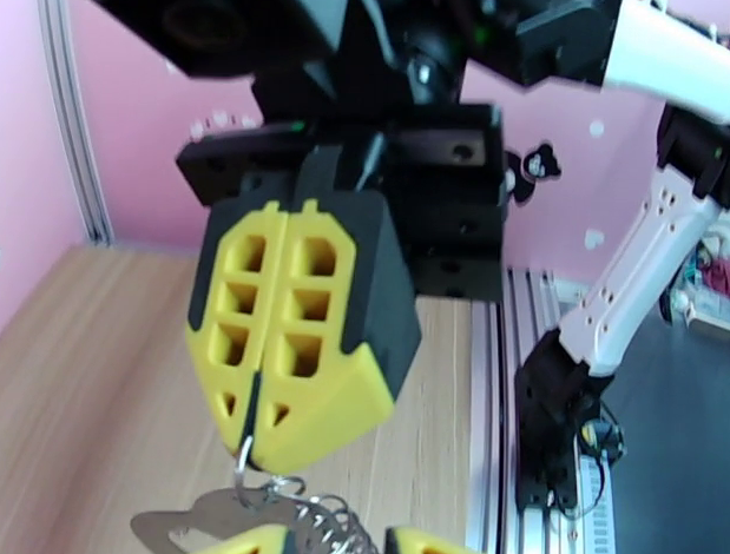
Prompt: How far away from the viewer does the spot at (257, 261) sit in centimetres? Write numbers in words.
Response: thirteen centimetres

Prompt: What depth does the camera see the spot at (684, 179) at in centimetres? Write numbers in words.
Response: thirty-four centimetres

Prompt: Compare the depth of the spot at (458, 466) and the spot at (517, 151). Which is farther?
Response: the spot at (517, 151)

